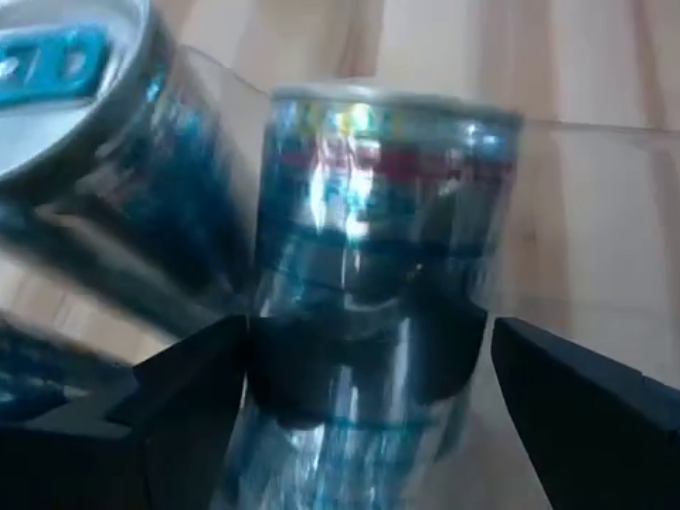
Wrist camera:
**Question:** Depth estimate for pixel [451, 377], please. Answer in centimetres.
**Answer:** 10 cm, roughly.

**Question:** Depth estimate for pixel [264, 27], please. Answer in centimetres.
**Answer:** 29 cm, roughly.

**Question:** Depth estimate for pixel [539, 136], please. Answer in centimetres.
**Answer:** 22 cm, roughly.

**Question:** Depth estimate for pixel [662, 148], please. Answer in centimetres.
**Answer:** 20 cm, roughly.

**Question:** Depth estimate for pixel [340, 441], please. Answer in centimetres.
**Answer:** 9 cm, roughly.

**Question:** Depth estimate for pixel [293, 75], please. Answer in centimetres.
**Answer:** 26 cm, roughly.

